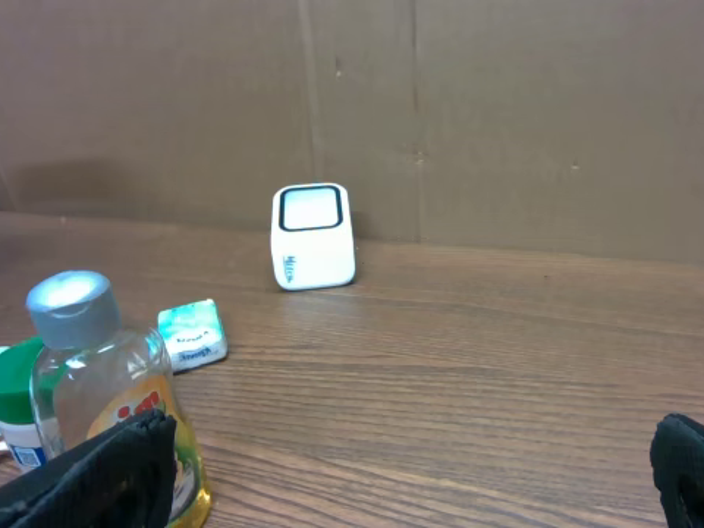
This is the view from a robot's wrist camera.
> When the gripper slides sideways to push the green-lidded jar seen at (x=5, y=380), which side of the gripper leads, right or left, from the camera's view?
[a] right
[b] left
[b] left
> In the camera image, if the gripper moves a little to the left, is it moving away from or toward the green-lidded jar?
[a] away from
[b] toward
[b] toward
